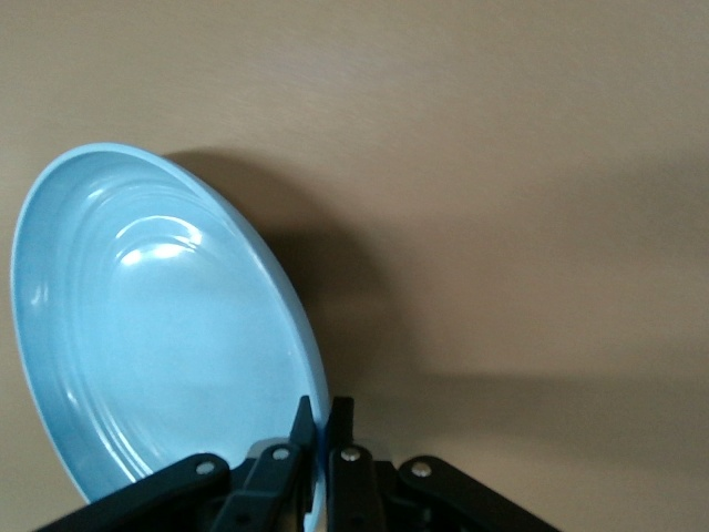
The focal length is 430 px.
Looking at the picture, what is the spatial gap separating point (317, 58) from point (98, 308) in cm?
15.8

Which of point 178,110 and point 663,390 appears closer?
point 663,390

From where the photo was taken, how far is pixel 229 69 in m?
0.169

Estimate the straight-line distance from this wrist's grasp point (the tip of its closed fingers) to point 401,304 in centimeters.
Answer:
5.4

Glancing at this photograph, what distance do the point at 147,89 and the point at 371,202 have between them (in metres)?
0.111

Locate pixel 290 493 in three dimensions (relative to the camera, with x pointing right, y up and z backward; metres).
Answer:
(-0.016, -0.054, -0.102)

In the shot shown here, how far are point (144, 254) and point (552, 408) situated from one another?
182 millimetres

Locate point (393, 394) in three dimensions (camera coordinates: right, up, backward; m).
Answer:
(0.015, -0.053, -0.181)

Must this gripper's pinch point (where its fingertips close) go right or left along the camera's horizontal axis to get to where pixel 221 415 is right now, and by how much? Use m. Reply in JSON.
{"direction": "left", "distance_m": 0.053}

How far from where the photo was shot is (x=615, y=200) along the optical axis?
0.136m

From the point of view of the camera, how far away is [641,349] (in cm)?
14.5

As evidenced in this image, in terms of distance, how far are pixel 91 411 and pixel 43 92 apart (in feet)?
0.532

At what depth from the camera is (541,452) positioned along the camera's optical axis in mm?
167

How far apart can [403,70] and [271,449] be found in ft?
0.421

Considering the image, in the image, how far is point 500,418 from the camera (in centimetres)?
16.9

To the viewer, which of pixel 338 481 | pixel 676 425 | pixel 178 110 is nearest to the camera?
pixel 338 481

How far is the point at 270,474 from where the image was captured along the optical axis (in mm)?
109

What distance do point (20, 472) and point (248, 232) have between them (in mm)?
299

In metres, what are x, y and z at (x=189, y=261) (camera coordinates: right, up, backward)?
(-0.072, 0.003, -0.184)

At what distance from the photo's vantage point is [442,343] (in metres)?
0.168

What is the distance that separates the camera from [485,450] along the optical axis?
175 millimetres

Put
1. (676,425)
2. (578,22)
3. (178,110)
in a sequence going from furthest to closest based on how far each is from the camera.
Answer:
(178,110) → (676,425) → (578,22)

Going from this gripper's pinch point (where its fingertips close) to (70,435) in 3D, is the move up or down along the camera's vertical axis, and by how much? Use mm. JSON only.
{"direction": "down", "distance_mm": 28}

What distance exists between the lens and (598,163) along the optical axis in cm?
13.5

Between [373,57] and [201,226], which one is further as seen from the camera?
[201,226]

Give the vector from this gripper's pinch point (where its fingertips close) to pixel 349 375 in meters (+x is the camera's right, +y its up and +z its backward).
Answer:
(0.007, 0.013, -0.022)

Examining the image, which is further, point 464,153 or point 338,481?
point 464,153
